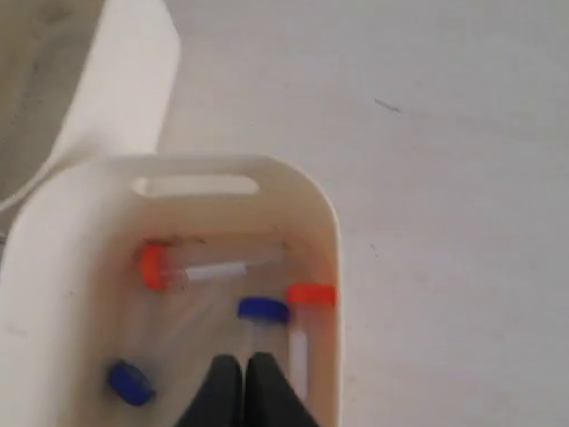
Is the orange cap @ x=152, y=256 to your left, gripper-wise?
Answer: yes
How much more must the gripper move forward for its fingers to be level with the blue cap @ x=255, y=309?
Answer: 9.3 in
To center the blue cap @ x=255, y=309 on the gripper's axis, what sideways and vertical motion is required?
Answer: right 0.3 in, down 3.9 in
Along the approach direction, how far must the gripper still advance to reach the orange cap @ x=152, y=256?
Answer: 10.8 in
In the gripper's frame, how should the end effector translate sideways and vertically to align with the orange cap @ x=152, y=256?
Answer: left 2.6 in, down 3.0 in
